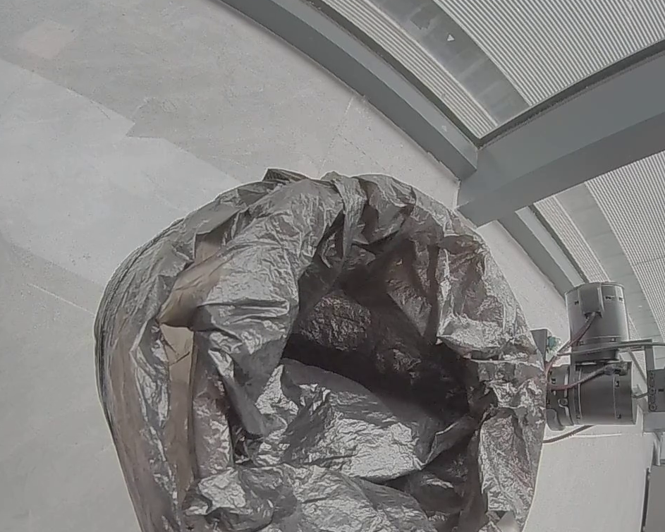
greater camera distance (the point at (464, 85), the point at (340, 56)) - the point at (464, 85)
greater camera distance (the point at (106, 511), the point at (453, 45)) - the point at (453, 45)
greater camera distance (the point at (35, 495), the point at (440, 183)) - the point at (440, 183)
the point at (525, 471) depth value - 18.2cm
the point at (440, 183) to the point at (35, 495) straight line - 72.9cm
